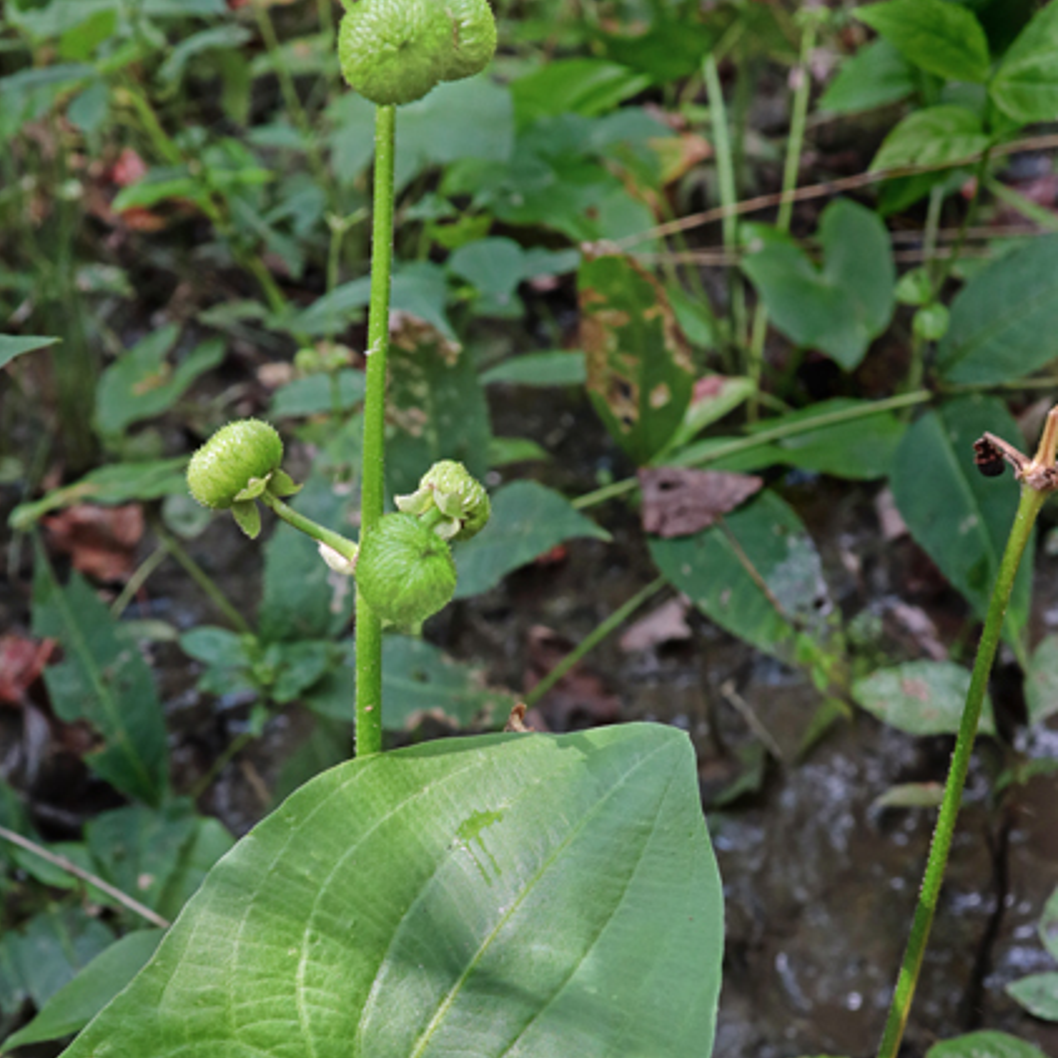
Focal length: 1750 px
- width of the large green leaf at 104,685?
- 1.1 in.
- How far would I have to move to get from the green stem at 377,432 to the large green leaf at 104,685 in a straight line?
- 8.9 in.
